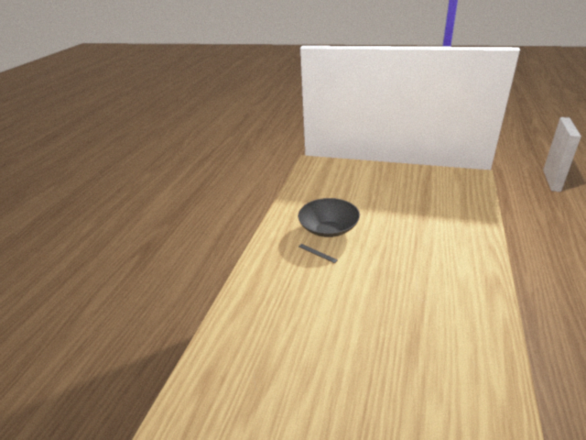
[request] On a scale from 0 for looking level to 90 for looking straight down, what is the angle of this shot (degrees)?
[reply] 35
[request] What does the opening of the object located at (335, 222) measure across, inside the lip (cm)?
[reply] 12.8
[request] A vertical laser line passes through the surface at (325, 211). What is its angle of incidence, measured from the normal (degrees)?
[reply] 41
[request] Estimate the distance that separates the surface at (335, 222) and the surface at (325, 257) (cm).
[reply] 12.0
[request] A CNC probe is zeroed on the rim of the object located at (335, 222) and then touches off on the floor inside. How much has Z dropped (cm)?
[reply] 3.8
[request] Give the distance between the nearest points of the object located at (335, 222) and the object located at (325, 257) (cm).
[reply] 2.8
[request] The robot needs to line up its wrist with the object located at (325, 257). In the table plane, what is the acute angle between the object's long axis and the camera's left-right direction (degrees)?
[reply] 39
